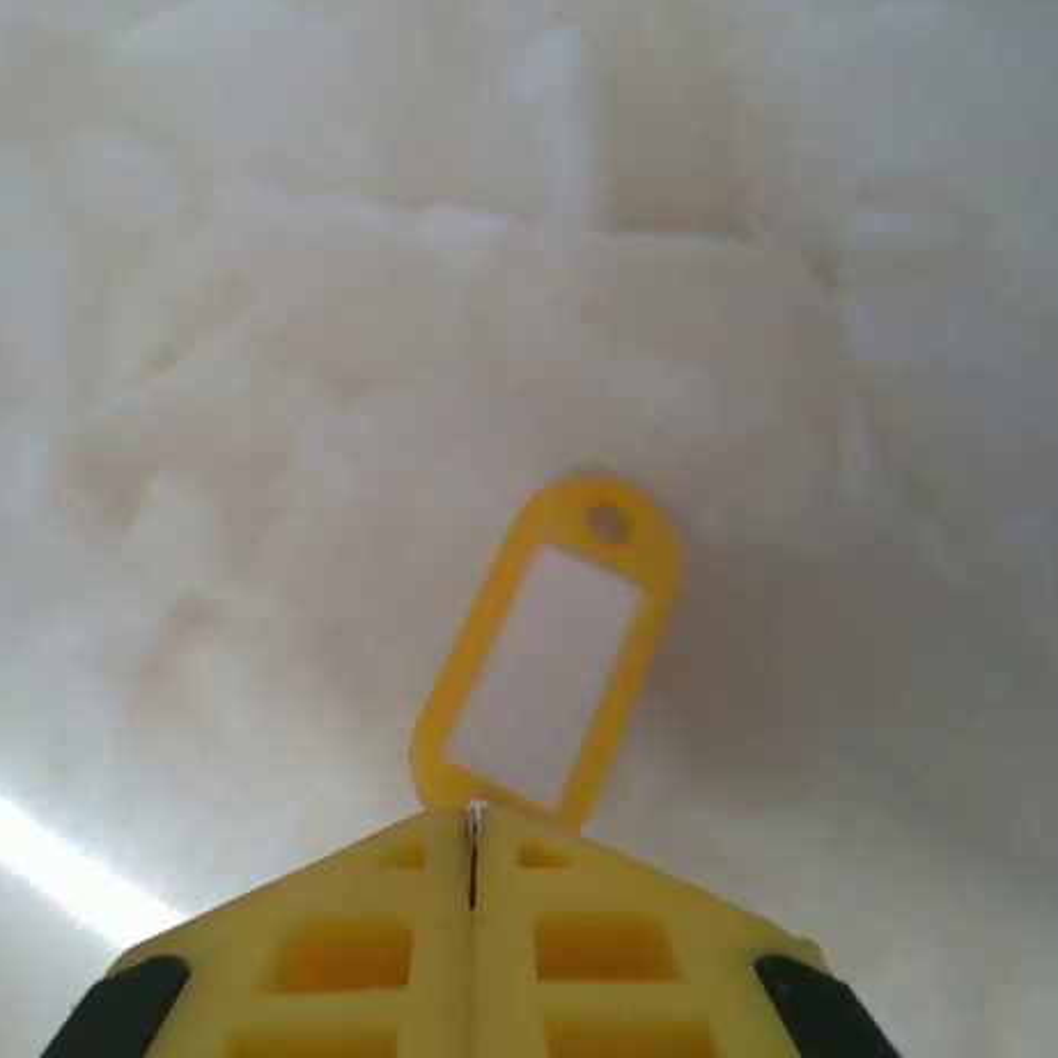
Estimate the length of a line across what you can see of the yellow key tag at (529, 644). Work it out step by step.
True size ≈ 2.4 cm
Edge pixels: (467, 619), (637, 689)
Apparent size = √((637 − 467)² + (689 − 619)²) = 184 px
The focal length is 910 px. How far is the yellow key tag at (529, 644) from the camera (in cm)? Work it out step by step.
Distance = focal length × true size / apparent size = 910 × 2.4 / 184 = 11.9 cm
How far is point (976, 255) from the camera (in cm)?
11.5
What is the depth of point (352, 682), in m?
0.122
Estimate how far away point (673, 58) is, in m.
0.115
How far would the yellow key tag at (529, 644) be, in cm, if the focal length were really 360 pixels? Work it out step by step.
Distance = focal length × true size / apparent size = 360 × 2.4 / 184 = 4.7 cm
